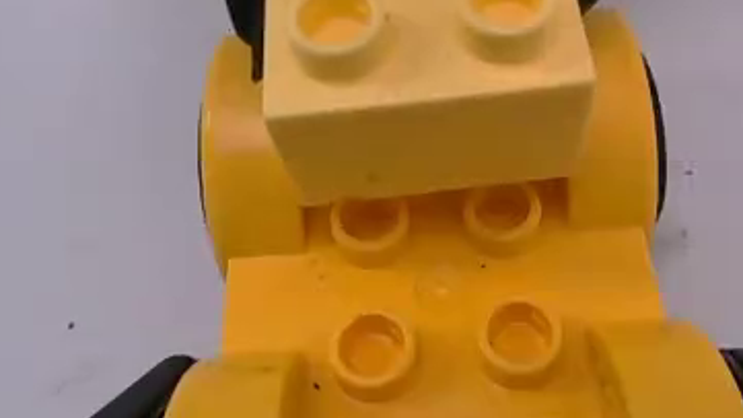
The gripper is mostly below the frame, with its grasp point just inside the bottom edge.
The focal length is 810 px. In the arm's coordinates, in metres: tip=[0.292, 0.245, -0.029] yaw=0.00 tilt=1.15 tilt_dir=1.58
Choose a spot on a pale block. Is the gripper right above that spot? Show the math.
Pale block: at (422, 13)
Going straight down, the gripper lands at: (469, 400)
Error right in the image ≈ -0.004 m
Error up in the image ≈ 0.028 m
Image right, in the arm's axes = (cos(yaw), sin(yaw)) = (cos(0.00), sin(0.00)) = (1.000, 0.000)
Image up, in the arm's axes = (-sin(yaw), cos(yaw)) = (0.000, 1.000)
Move = error right * image right + error up * image up = -0.004 * (1.000, 0.000) + 0.028 * (0.000, 1.000) = (-0.004, 0.028) m
Goal = tip + move = (0.292, 0.245) + (-0.004, 0.028) = (0.288, 0.273) m
Distance to move = sqrt((-0.004)^2 + 0.028^2) = 0.028 m
Lined up (within 0.02 m)? 0.028 >= 0.02, so no
